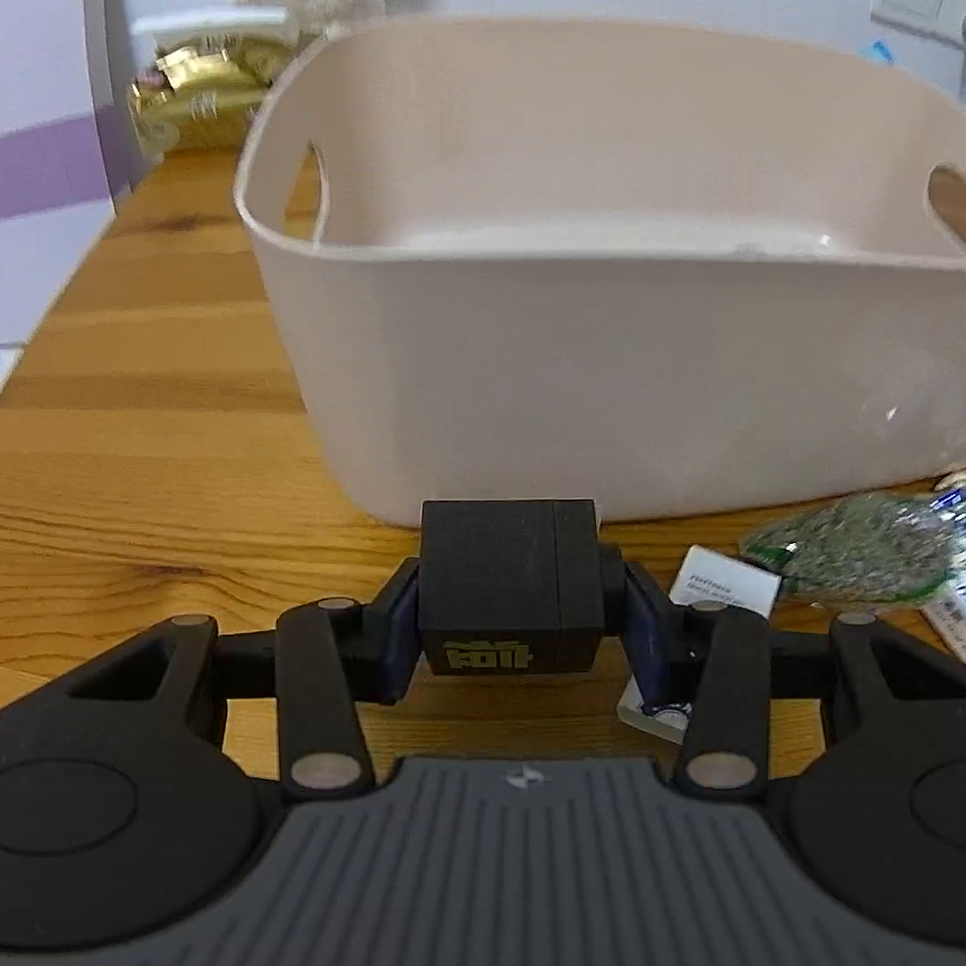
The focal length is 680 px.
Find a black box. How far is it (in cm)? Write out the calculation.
Location: (511, 583)
Endpoints: (418, 589), (624, 587)
Size in pixels = √((624 - 418)² + (589 - 587)²) = 206 px
Actual size ≈ 4.1 cm
Distance from the camera = focal length · actual size / size in pixels = 680 · 4.1 / 206 = 13.5 cm
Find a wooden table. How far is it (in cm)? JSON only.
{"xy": [145, 402], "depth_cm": 25.6}
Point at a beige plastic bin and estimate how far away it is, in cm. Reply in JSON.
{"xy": [614, 329], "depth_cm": 14.8}
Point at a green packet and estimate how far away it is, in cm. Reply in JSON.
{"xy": [839, 556], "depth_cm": 18.6}
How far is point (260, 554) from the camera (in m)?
0.211
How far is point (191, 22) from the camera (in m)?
0.372
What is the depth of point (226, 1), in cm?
43.0
